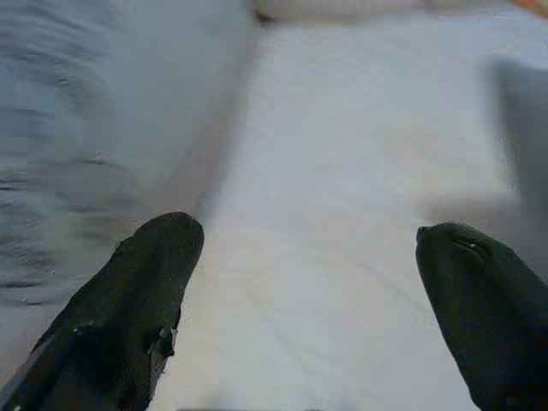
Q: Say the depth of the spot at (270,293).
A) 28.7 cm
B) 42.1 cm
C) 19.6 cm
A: A
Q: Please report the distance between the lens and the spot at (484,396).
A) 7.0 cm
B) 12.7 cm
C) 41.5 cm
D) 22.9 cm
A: A
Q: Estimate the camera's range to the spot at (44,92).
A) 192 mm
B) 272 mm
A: A
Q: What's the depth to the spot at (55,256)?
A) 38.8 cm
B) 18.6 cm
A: B
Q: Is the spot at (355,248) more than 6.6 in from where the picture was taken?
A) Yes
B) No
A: A
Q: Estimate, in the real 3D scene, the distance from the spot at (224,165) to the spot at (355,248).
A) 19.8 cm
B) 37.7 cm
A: A
